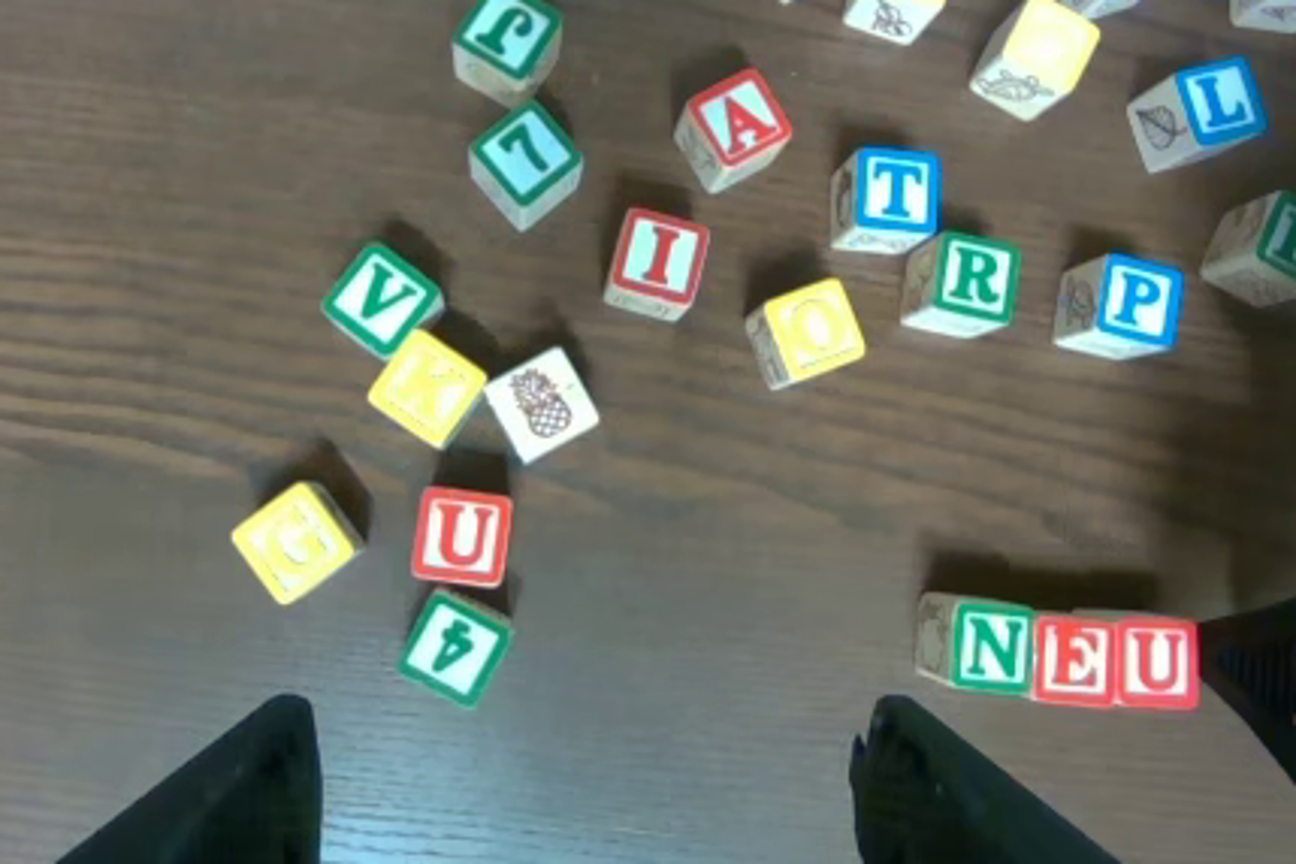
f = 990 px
If a robot sorting these two by position mixed up its rule and ordered them right-to-left instead of left-to-right, which comes first, the K-sided block at pixel <1122, 294> or the yellow-faced cube at pixel <430, 385>?
Answer: the K-sided block
With the camera looking straight north, which compass direction, east or west, leads from the yellow-faced cube at pixel <430, 385> toward the K-sided block at pixel <1122, 294>?
Answer: east
